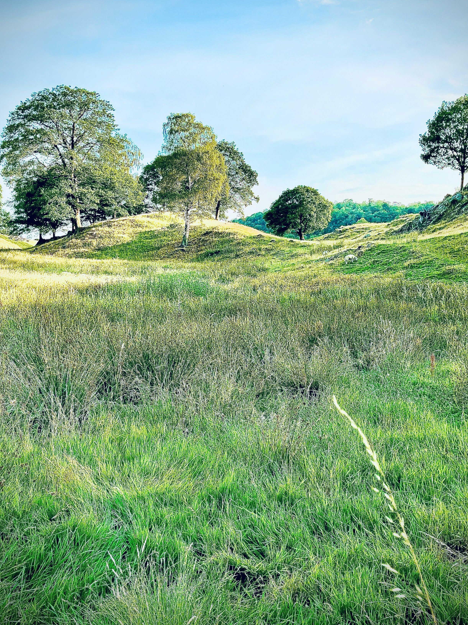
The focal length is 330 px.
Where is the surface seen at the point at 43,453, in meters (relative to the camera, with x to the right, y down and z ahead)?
(-1.41, 1.02, 2.59)

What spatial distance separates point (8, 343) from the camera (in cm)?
478

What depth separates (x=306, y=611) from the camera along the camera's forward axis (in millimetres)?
1621

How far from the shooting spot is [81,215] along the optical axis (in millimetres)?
45732

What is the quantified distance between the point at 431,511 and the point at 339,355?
278cm

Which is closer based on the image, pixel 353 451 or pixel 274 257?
pixel 353 451

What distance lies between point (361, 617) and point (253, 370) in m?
2.85

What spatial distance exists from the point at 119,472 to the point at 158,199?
28.4m

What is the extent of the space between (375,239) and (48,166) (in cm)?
3214

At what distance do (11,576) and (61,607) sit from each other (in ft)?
1.09

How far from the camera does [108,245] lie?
103ft

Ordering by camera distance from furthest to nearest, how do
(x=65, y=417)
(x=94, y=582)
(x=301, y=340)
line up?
(x=301, y=340) > (x=65, y=417) > (x=94, y=582)

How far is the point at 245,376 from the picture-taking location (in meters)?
4.30

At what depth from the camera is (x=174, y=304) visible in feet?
25.7

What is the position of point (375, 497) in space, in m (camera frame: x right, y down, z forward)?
(0.89, 1.15, 2.19)

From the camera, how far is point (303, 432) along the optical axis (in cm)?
295

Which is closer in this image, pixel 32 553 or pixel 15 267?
pixel 32 553

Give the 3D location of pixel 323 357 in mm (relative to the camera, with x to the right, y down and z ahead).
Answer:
(1230, 587, 4581)

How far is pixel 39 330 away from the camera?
5317mm

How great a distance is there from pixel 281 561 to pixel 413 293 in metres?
8.27

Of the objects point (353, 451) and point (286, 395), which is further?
point (286, 395)

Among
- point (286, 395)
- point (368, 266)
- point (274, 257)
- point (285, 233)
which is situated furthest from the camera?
point (285, 233)

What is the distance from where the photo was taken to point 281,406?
3425 millimetres
